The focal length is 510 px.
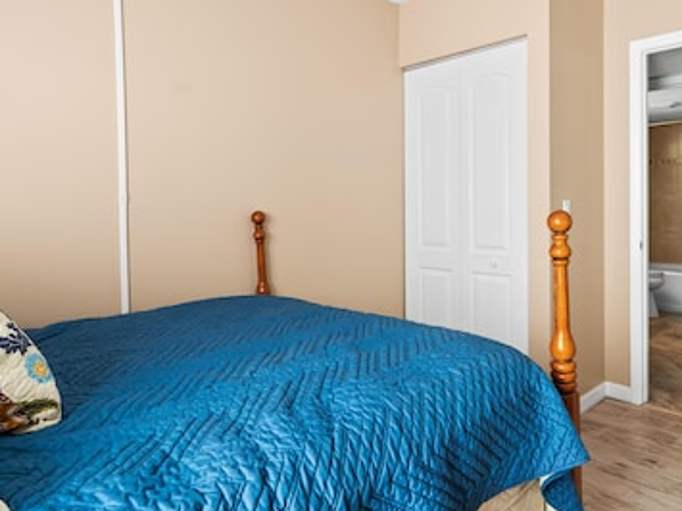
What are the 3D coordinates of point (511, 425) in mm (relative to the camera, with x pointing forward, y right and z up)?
(1283, 435, -421)

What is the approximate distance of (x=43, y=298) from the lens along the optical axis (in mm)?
2094

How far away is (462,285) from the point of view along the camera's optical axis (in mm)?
3068

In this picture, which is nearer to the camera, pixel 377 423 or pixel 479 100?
pixel 377 423

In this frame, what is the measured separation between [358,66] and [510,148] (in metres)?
1.06

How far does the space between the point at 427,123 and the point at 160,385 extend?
242 centimetres

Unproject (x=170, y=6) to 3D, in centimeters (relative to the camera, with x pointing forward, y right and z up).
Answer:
(230, -75, 112)

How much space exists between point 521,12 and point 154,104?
1.88 m

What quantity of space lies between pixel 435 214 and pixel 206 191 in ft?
4.60

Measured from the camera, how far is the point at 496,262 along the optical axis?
2868mm

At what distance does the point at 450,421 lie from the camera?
1.14 meters

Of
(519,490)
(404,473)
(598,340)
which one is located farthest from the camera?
(598,340)

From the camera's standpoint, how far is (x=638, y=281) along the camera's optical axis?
2.80 metres

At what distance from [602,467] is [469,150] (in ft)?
5.75

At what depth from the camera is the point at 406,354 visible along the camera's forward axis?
54.7 inches

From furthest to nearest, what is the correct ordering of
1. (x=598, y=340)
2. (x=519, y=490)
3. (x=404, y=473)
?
(x=598, y=340)
(x=519, y=490)
(x=404, y=473)

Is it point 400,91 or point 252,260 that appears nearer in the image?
point 252,260

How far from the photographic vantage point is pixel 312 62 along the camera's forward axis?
2.83 metres

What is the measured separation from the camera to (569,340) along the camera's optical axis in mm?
1456

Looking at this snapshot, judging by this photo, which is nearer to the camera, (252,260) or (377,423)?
(377,423)

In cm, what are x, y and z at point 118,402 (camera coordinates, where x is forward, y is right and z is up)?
(118, -46, -30)

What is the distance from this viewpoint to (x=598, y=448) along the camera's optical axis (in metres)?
2.39

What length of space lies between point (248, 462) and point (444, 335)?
2.64 feet
